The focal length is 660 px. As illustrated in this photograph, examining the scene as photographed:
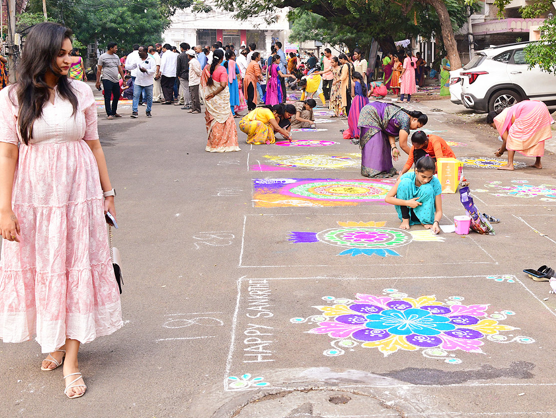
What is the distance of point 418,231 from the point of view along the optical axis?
235 inches

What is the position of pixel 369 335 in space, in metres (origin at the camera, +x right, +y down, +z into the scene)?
(0.52, 0.72, 3.79)

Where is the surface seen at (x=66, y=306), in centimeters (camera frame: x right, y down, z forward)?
(-101, 46, 316)

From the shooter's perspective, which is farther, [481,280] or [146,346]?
[481,280]

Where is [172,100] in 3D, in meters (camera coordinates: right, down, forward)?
(-3.19, -3.29, 20.19)

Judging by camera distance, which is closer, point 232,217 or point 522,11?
point 232,217

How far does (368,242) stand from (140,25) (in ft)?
113

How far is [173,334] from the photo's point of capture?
3834 millimetres

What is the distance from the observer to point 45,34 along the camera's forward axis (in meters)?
3.04

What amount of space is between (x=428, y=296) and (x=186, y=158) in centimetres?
657

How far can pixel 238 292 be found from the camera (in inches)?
177

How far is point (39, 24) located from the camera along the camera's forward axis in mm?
3084

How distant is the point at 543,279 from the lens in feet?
15.1

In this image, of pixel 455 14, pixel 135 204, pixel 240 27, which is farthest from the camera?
pixel 240 27

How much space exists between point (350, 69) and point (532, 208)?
7.81 meters

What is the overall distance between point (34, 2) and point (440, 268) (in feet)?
99.3

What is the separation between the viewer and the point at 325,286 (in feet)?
15.1

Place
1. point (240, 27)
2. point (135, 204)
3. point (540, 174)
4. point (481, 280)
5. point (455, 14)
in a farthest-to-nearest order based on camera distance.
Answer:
point (240, 27) > point (455, 14) > point (540, 174) > point (135, 204) > point (481, 280)

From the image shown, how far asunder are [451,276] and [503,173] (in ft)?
14.7

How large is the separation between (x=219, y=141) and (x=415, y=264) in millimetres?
6317

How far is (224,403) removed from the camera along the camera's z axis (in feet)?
9.94

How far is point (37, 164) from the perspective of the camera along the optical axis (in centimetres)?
310

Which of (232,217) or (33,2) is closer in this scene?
(232,217)
